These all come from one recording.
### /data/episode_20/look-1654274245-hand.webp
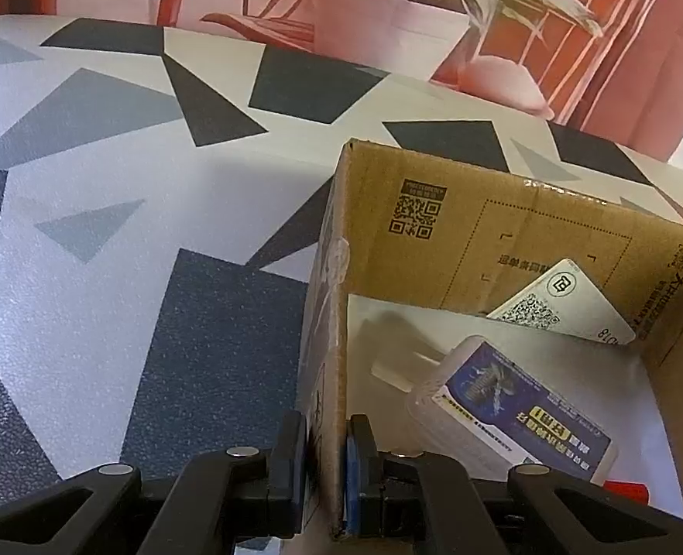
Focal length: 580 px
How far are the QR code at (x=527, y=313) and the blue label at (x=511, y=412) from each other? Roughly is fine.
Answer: 9 cm
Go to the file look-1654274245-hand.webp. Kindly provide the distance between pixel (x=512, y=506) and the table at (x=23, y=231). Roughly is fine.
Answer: 30 cm
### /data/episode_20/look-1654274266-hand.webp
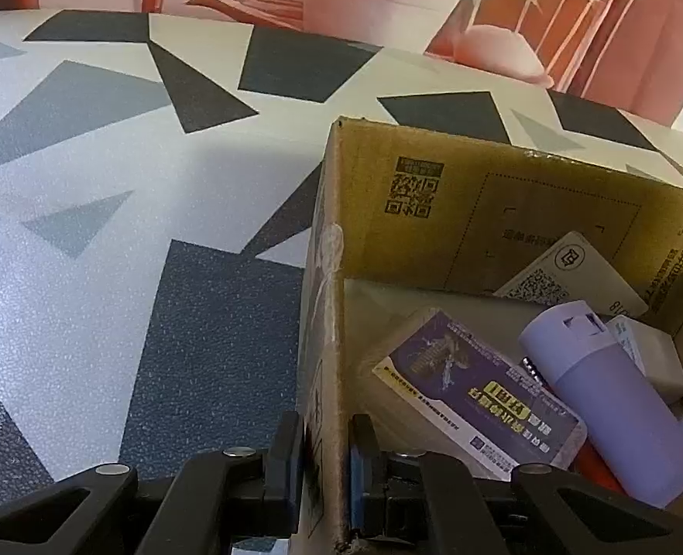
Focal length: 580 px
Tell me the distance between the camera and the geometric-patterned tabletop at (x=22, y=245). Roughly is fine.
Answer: 27 cm
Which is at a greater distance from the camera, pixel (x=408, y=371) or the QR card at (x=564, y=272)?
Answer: The QR card at (x=564, y=272)
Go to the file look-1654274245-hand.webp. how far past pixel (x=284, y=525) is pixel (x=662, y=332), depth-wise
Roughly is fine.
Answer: 19 cm
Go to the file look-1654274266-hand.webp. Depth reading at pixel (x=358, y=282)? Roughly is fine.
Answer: 26 cm
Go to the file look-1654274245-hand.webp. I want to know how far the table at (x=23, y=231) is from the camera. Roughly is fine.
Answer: 29 cm
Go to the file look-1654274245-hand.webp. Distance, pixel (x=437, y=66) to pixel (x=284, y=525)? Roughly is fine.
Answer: 49 cm
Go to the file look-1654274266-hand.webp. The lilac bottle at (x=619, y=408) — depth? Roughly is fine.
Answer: 19 cm
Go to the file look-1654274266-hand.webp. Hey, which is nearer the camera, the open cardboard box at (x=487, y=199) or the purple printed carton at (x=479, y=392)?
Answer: The purple printed carton
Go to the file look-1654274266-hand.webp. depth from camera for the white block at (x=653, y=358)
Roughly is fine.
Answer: 24 cm
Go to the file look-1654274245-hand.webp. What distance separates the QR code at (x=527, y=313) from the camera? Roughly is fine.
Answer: 28 cm
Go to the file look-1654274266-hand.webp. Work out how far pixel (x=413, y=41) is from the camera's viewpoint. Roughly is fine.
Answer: 50 cm
